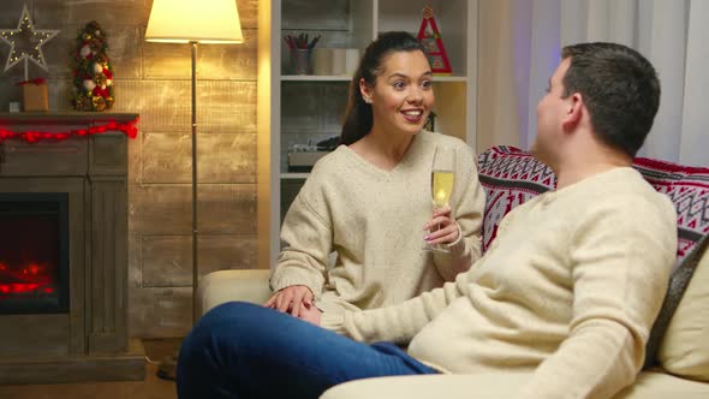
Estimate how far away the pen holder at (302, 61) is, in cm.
430.9
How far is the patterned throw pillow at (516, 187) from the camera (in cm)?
263.1
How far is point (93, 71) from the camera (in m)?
4.398
